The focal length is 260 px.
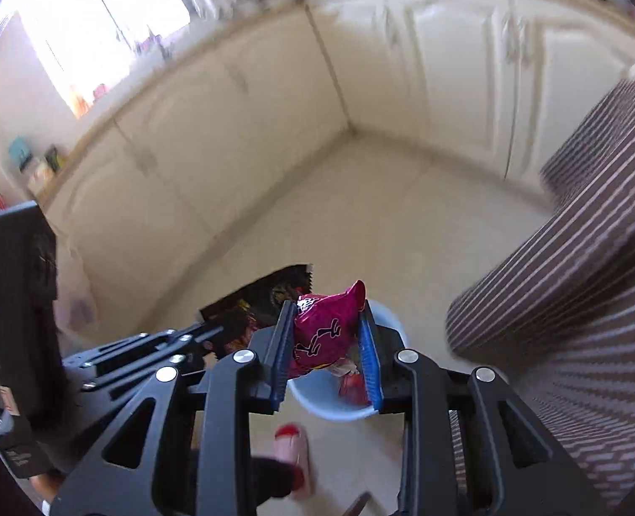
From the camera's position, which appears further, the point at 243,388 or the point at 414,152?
the point at 414,152

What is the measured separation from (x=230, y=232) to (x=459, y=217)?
92.5 cm

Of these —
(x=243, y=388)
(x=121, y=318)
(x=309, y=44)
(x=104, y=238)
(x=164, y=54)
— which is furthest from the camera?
(x=121, y=318)

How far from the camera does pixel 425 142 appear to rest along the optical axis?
2.933ft

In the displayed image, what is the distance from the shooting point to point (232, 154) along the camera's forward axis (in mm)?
908

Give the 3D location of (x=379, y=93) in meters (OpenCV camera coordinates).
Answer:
(0.241, -0.648, 0.857)

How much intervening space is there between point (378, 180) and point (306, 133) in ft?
1.26

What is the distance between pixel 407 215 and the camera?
0.89 m

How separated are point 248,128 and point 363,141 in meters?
0.59

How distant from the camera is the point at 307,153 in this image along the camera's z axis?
3.688 feet

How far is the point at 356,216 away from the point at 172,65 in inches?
34.47

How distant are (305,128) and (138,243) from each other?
0.85m

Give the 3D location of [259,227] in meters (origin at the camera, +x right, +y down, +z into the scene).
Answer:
(-0.256, -0.136, 1.128)

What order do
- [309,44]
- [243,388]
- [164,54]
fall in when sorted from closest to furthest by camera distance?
[243,388] → [164,54] → [309,44]

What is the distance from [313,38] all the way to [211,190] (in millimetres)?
777

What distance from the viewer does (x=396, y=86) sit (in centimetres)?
76.9

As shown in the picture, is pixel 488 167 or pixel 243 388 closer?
pixel 243 388

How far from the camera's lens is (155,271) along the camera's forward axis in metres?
0.94

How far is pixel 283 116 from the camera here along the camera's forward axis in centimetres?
94.6

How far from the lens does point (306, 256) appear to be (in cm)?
95.6

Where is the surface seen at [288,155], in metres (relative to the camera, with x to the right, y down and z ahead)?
(-0.129, -0.447, 1.067)

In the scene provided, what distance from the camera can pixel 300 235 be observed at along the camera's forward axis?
1017 millimetres

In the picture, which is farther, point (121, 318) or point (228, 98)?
point (121, 318)
